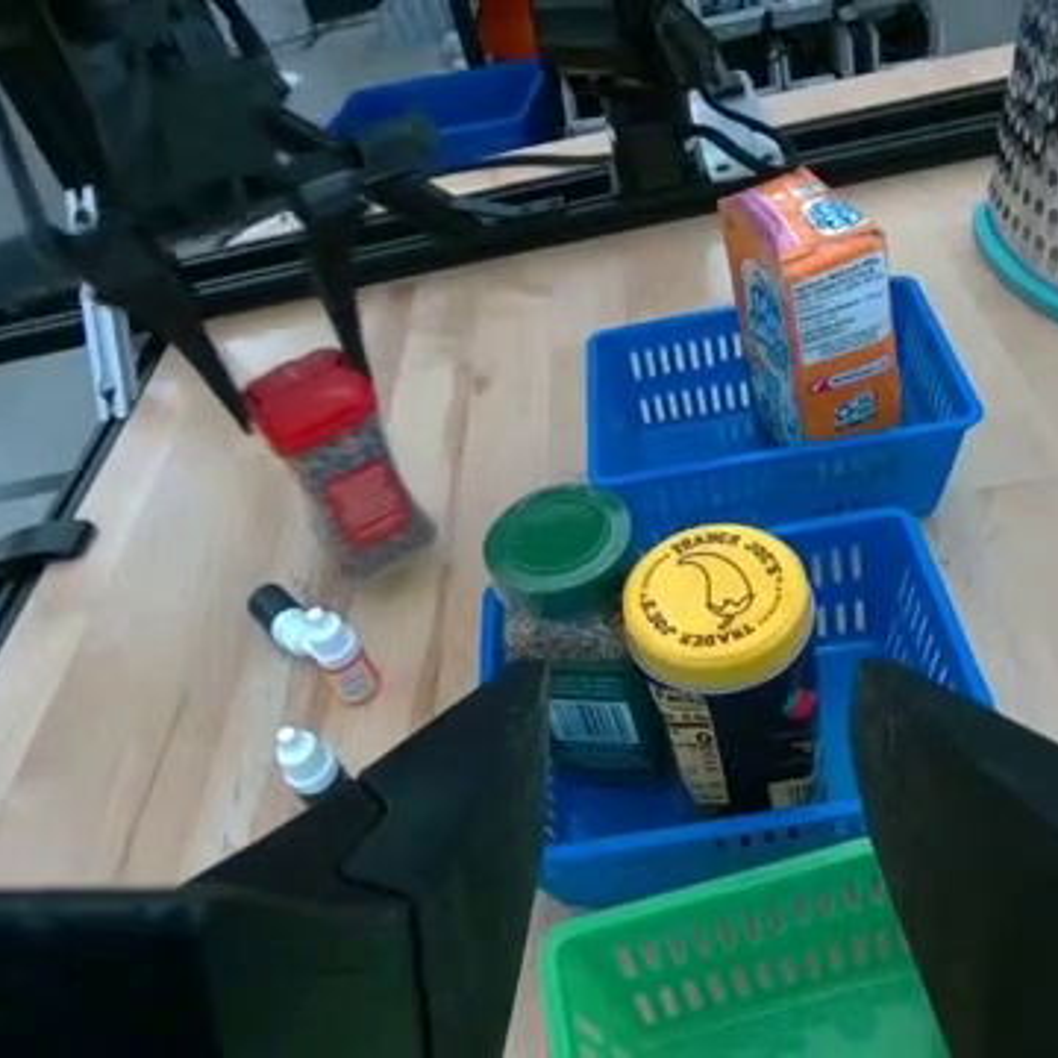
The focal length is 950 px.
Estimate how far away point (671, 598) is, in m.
0.248
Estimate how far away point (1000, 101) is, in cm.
62.8
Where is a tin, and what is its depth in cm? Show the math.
Pixel: (336, 456)
Edges: (291, 359), (391, 558)
Span in the image = √((391 - 291)² + (558 - 359)²) = 223 px
Real span ≈ 9.6 cm
Distance = focal length × real span / span in the image = 950 × 9.6 / 223 = 40.9 cm
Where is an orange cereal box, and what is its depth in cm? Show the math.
Pixel: (815, 295)
Edges: (793, 173), (839, 436)
Span in the image = √((839 - 793)² + (436 - 173)²) = 267 px
Real span ≈ 10.2 cm
Distance = focal length × real span / span in the image = 950 × 10.2 / 267 = 36.3 cm
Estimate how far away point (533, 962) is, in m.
0.298
